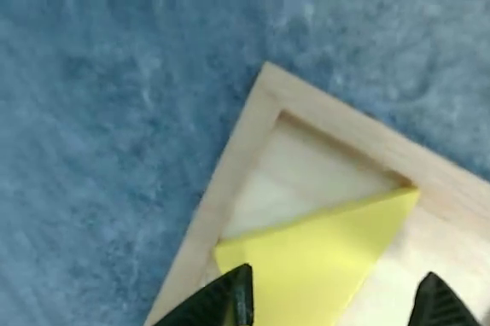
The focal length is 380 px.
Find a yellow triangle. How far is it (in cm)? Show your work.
Location: (312, 262)
Edges: (247, 234), (349, 299)
Apparent size = sqrt((349 - 247)^2 + (299 - 234)^2) = 121 px
Real size ≈ 4.1 cm
Depth = focal length * real size / apparent size = 380 * 4.1 / 121 = 12.9 cm
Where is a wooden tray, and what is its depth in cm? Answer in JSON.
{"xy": [302, 154], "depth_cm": 12.2}
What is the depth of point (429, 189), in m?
0.119
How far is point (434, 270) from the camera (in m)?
0.133
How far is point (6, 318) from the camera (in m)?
0.149
